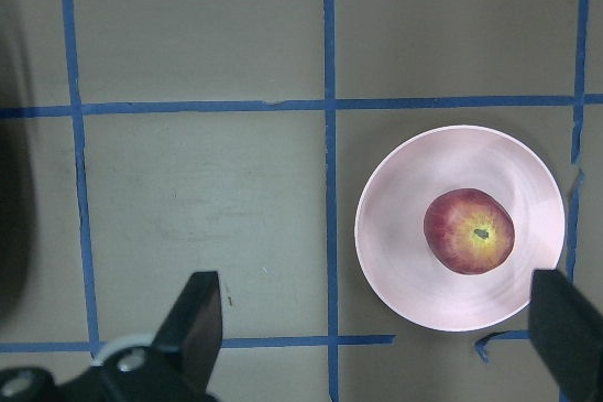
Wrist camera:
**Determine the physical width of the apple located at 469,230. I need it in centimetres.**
7.8 cm.

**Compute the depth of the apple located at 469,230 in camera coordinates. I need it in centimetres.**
43.2 cm.

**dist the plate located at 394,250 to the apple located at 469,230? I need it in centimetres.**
9.4 cm.

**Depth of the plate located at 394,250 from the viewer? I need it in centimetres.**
50.2 cm.

